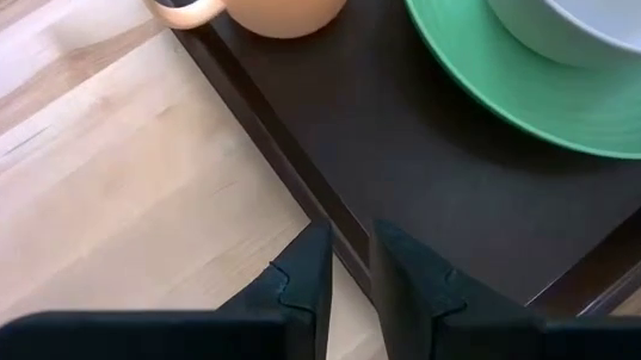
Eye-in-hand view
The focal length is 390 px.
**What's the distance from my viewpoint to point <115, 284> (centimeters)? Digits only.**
22.3

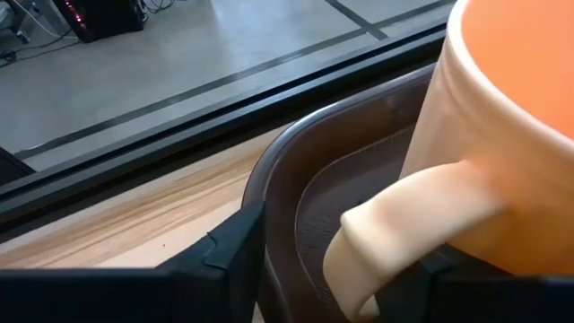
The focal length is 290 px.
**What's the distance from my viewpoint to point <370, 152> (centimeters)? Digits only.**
16.6

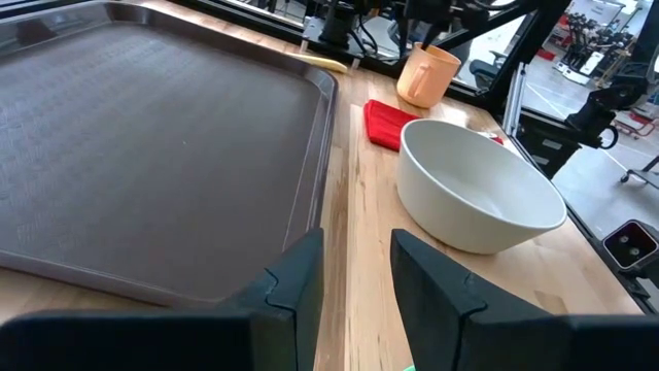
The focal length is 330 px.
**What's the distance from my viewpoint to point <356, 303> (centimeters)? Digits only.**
23.8

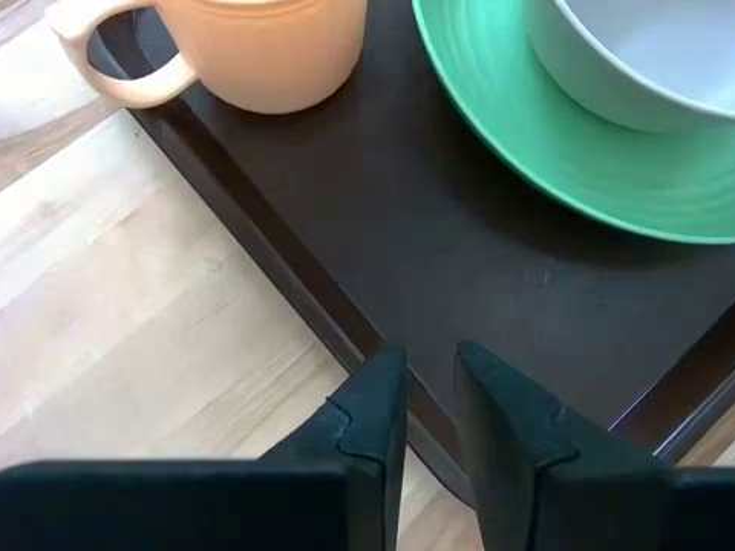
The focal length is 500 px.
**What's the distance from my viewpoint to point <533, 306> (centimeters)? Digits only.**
23.4

